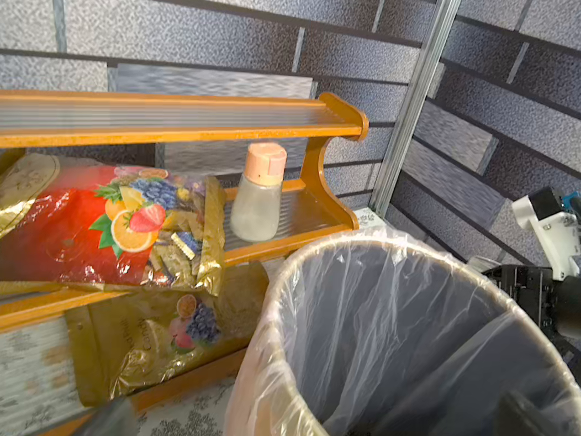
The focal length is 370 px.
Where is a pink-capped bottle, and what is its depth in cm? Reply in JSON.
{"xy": [258, 200], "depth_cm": 46.3}
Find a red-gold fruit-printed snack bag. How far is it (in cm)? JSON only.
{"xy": [63, 221], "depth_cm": 35.0}
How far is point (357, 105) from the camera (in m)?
0.824
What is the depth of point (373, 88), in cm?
82.3
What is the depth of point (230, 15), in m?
0.565
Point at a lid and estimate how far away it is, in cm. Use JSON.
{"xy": [265, 159], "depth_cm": 43.7}
